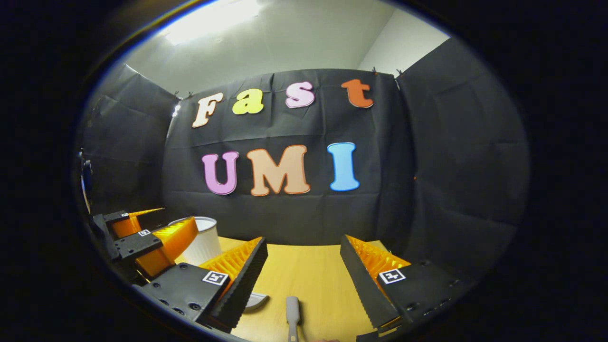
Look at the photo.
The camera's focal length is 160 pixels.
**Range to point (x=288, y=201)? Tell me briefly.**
Along the camera's viewing axis, point (x=288, y=201) is 0.733 meters out.

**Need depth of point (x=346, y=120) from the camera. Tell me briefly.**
The depth at point (x=346, y=120) is 0.683 meters.

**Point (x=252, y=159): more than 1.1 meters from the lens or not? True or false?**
False

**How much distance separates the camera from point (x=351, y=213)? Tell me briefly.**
Point (x=351, y=213) lies at roughly 0.693 meters from the camera.

